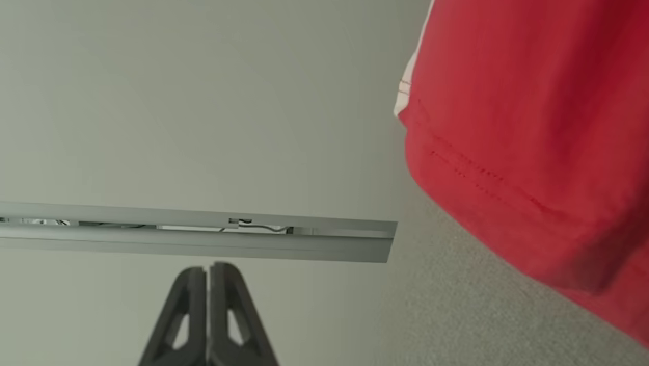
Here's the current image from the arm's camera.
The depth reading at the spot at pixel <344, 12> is 67.4 centimetres.
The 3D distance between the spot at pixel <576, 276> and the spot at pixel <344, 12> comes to 58.7 centimetres.
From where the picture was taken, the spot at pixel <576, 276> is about 13.5 centimetres away.
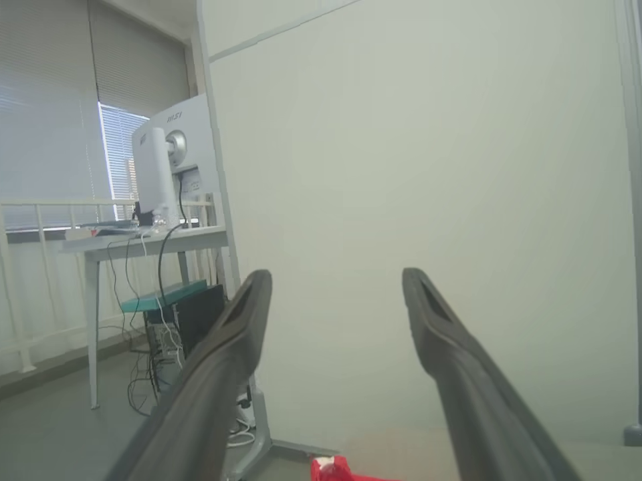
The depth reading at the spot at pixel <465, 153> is 69.4 centimetres.
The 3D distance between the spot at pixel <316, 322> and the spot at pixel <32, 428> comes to 155.4 centimetres.
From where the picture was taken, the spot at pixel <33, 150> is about 205.4 centimetres away.
